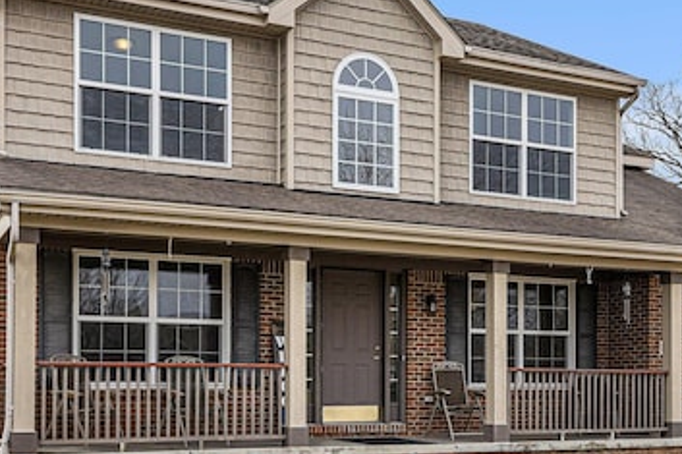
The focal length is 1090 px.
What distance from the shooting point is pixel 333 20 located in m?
13.0

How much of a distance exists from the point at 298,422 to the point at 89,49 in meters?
4.57

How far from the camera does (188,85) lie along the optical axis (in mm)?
12354

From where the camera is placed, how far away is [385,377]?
13.5 m

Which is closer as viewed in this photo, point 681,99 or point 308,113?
point 308,113

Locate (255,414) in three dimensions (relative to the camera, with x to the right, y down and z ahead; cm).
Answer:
(-89, 197, 1158)

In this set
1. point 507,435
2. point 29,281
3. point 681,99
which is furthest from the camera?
point 681,99

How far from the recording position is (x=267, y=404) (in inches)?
479

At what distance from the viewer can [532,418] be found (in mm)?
13583

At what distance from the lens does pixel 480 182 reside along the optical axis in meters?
14.1

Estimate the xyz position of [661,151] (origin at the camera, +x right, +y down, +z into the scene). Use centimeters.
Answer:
(1065, -250, 3545)

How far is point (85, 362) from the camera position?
10.8 meters

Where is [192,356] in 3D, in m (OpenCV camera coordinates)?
(-1.64, 1.43, 12.25)

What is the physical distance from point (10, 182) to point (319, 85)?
160 inches

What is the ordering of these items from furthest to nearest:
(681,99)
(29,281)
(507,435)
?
(681,99), (507,435), (29,281)

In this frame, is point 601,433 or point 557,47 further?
point 557,47

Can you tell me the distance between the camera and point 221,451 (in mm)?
10616

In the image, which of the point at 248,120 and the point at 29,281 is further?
the point at 248,120

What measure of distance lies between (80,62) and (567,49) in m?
8.95

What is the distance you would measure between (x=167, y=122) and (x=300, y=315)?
9.15 ft

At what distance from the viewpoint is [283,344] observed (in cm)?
1248

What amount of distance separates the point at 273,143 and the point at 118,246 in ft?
7.20

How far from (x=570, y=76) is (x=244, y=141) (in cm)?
467
